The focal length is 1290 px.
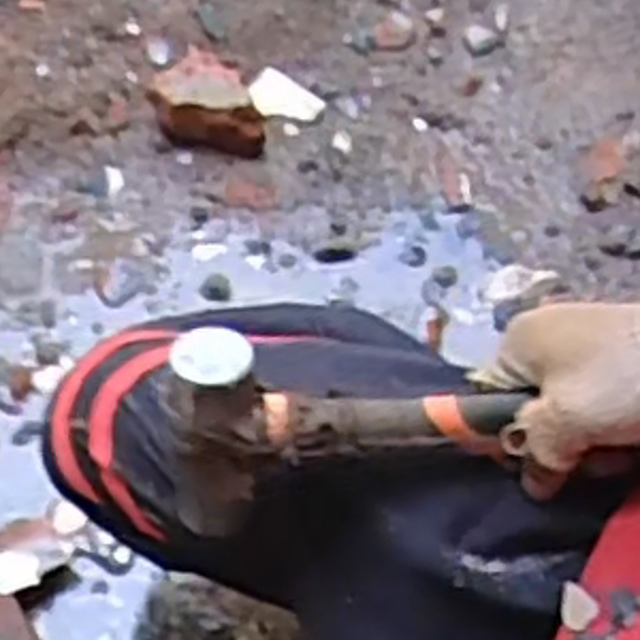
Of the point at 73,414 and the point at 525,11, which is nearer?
the point at 73,414

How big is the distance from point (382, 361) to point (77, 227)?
42.8 centimetres

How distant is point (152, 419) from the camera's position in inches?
25.88

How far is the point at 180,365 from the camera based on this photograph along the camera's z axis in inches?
21.83

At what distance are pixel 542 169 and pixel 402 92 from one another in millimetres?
134

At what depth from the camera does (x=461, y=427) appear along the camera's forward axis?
1.924ft

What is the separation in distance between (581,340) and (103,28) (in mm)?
635

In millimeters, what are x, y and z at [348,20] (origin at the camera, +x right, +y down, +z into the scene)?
(24, -254, 1084)

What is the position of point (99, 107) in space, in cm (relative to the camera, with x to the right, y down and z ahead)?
(-18.0, -17.3, 104.1)

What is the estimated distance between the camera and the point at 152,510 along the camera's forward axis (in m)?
0.664

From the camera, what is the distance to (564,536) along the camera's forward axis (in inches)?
23.40

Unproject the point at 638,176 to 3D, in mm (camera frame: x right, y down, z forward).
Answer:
(251, -114, 1014)

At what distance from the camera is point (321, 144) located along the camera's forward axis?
1029 millimetres

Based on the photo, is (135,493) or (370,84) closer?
(135,493)

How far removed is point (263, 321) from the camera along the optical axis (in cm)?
73.7

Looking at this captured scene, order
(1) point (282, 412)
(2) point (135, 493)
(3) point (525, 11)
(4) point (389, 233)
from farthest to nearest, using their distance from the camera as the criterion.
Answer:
(3) point (525, 11) → (4) point (389, 233) → (2) point (135, 493) → (1) point (282, 412)

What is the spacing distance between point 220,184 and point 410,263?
6.51 inches

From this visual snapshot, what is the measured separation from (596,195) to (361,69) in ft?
0.729

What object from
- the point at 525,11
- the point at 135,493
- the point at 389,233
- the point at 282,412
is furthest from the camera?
the point at 525,11

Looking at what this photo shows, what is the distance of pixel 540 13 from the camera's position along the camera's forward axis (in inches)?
43.14

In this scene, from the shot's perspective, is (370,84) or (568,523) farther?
(370,84)

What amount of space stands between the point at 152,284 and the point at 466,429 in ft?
1.433

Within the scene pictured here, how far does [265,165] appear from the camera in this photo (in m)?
1.023
